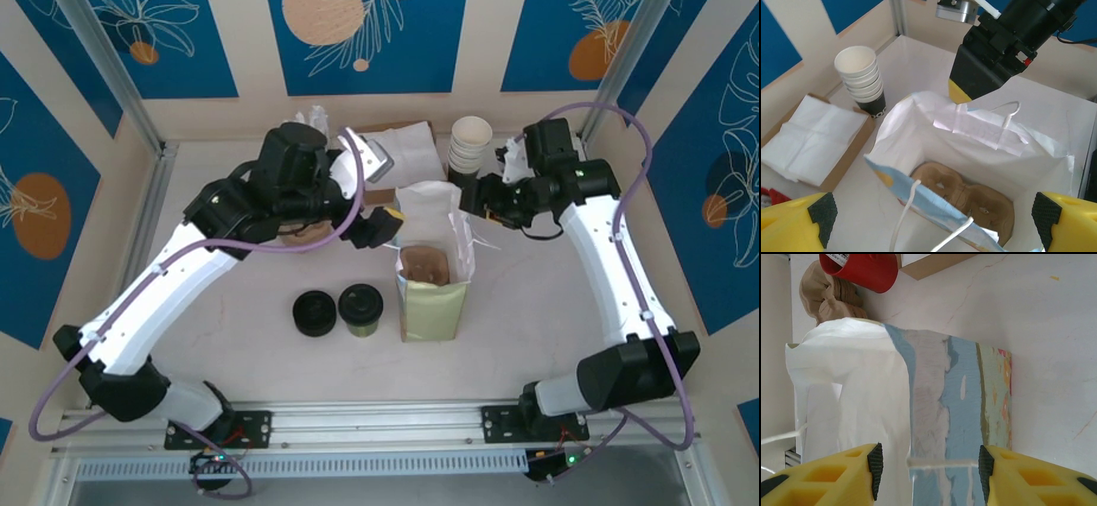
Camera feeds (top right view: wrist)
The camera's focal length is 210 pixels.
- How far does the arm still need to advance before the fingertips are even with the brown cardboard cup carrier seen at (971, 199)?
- The brown cardboard cup carrier seen at (971, 199) is 0.253m ahead.
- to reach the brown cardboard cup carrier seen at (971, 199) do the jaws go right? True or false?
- True.
